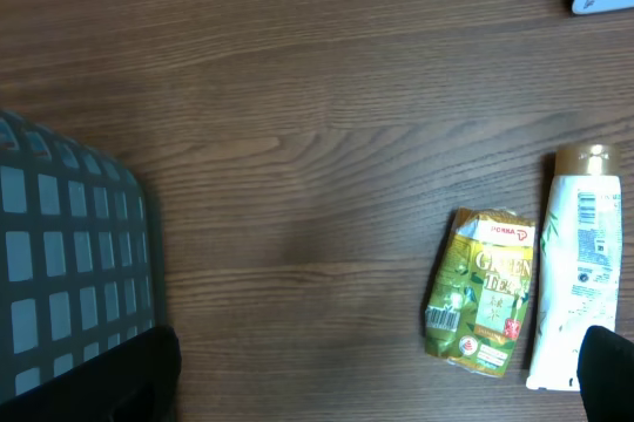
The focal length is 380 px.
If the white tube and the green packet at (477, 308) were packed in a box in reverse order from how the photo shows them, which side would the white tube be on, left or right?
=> left
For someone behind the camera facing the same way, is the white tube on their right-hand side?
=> yes
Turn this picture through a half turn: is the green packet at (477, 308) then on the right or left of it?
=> left
